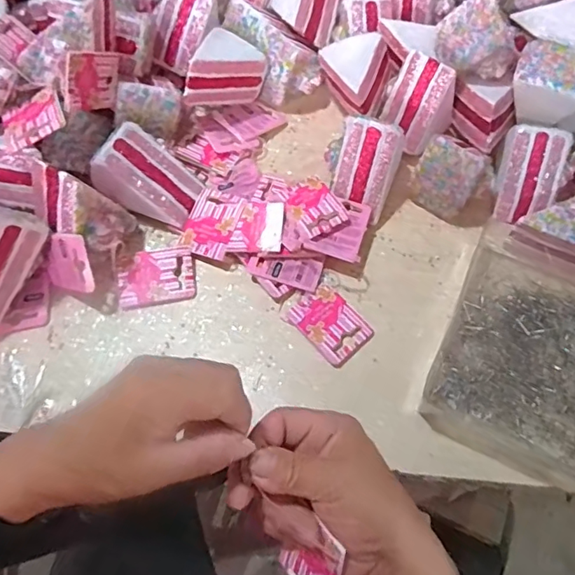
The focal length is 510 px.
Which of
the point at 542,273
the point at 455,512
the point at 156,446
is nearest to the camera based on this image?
the point at 156,446

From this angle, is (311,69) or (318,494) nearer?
(318,494)

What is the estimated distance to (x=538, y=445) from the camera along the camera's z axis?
1.246 feet

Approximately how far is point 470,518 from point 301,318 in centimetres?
38.0

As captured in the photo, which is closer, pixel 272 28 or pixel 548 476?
pixel 548 476

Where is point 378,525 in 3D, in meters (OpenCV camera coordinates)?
(0.050, 0.126, 0.278)

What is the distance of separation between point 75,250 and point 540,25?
0.47 meters

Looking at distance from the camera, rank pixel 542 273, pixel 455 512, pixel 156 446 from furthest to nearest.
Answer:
pixel 455 512 > pixel 542 273 > pixel 156 446

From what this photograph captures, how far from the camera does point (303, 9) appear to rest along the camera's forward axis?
0.51m

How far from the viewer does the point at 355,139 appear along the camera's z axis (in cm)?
44.5

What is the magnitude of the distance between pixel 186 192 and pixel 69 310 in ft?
0.46

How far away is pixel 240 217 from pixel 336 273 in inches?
3.84

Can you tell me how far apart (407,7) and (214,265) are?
1.143 ft

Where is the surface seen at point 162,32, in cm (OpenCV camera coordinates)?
(-12.8, -26.3, 51.7)

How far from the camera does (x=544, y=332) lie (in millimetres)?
410

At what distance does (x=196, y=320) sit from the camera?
435mm

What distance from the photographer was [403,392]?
401mm

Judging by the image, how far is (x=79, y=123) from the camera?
45.0 cm

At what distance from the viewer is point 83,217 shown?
1.329 ft

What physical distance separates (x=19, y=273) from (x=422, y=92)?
0.38 m

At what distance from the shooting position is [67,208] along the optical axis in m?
0.40

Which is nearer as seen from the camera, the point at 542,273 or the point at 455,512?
the point at 542,273

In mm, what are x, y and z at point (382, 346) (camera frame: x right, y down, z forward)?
(79, 49, 418)
